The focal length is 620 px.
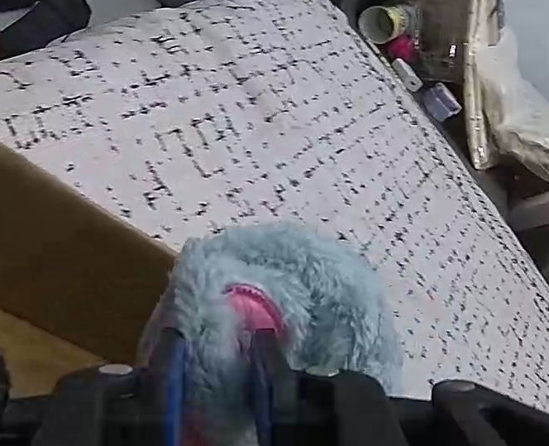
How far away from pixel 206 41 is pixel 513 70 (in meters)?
0.656

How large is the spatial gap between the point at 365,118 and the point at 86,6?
2.392ft

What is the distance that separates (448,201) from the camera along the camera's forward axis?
0.708 m

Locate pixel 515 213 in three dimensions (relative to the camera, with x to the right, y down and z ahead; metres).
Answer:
(0.415, -0.014, 1.000)

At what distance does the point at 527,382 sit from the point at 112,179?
0.486 m

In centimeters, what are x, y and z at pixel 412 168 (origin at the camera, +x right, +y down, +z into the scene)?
(15.8, -6.1, 68.7)

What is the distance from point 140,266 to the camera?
9.56 inches

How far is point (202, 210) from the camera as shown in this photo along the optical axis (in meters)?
0.410

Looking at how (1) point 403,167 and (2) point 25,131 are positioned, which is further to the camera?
(1) point 403,167

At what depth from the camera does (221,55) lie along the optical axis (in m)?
0.513

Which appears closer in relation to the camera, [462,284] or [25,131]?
[25,131]

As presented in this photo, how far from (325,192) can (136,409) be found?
0.428 metres

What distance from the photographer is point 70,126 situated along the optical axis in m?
0.352

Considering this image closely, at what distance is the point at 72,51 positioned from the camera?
0.393 meters

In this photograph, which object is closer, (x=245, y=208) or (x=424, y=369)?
(x=245, y=208)

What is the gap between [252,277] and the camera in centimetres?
15.8

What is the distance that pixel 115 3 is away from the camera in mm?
1282

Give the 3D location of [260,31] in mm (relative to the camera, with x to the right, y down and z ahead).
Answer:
(-12, -184, 573)

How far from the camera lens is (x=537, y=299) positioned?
739 millimetres

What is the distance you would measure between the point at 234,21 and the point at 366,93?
21.3 cm

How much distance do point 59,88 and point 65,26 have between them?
0.775m

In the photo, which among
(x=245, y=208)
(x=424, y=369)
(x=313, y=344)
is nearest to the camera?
(x=313, y=344)

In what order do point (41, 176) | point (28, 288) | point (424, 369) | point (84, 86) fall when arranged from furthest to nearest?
1. point (424, 369)
2. point (84, 86)
3. point (28, 288)
4. point (41, 176)
